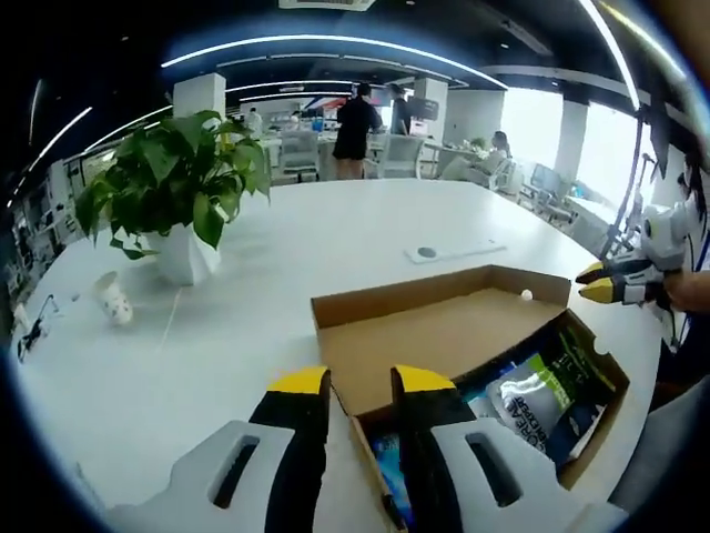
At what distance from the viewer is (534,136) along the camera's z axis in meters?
3.484

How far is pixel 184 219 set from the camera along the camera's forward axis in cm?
27.5

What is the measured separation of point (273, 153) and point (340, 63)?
3.529 metres

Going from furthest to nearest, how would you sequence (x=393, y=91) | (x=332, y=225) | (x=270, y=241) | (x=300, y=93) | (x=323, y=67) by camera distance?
(x=300, y=93) → (x=323, y=67) → (x=393, y=91) → (x=332, y=225) → (x=270, y=241)

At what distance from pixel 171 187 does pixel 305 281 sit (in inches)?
10.38

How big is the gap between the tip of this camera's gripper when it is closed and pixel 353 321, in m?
0.161

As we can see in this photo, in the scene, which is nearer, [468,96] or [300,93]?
[468,96]

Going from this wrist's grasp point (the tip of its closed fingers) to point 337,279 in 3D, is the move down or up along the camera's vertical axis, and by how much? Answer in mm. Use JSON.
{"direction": "up", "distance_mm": 27}

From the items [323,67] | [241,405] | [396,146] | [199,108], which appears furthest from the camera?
[323,67]

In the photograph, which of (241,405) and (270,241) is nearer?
(241,405)

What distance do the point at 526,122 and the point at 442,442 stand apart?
595.3 centimetres

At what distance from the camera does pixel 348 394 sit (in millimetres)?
152

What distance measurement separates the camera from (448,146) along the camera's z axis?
135.71 inches

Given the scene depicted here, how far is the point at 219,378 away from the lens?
0.722 feet

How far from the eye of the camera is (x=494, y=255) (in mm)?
487

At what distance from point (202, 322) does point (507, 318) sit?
41.8 cm

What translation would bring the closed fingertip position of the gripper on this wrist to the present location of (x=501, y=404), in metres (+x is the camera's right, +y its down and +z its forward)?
(0.125, 0.072, 0.028)

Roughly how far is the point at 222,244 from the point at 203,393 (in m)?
0.365

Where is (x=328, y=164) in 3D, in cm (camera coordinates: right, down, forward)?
(-44.7, -129.5, 282.2)

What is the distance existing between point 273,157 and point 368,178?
139.0 cm

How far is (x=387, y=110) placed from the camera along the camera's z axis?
2.847 metres

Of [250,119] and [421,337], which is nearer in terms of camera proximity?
[421,337]

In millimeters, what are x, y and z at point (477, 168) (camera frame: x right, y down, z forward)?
(1529, -1297, 2686)

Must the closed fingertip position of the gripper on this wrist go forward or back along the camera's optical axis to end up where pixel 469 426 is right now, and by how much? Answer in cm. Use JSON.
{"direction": "back", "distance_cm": 7.2}

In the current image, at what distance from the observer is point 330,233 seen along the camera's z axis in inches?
20.70

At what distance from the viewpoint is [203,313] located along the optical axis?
300 mm

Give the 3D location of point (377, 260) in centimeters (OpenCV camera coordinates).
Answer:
(2.7, -0.9, 44.5)
